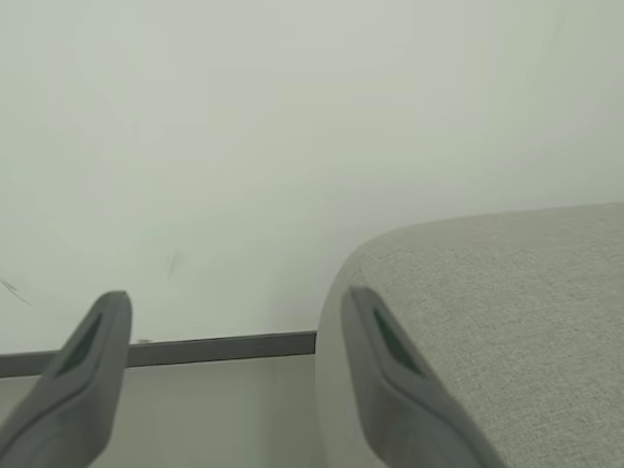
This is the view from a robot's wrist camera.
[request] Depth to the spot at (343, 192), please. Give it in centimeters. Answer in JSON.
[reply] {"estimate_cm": 75.7}
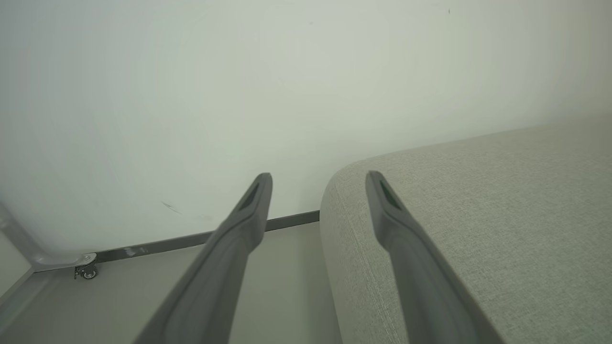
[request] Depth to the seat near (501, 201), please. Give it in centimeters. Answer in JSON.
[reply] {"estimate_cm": 27.8}
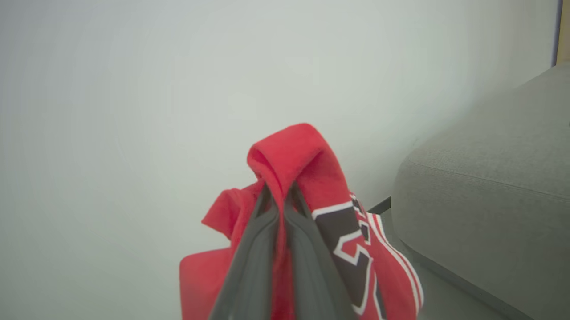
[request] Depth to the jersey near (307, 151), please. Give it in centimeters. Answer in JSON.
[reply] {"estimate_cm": 8.8}
